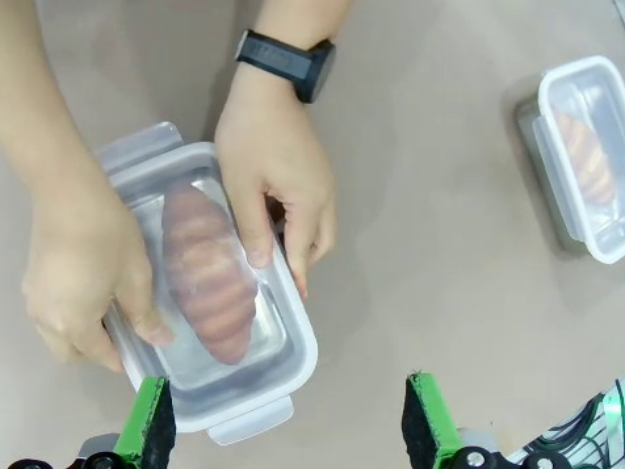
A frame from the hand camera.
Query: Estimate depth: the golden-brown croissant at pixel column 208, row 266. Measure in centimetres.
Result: 33.1 cm
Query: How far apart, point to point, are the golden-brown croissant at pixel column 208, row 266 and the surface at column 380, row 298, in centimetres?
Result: 15.5 cm
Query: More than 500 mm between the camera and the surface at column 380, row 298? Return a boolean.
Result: false
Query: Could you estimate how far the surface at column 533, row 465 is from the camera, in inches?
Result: 3.5 in
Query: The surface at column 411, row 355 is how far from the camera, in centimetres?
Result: 41.2 cm
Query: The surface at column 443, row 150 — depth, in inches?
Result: 16.5 in
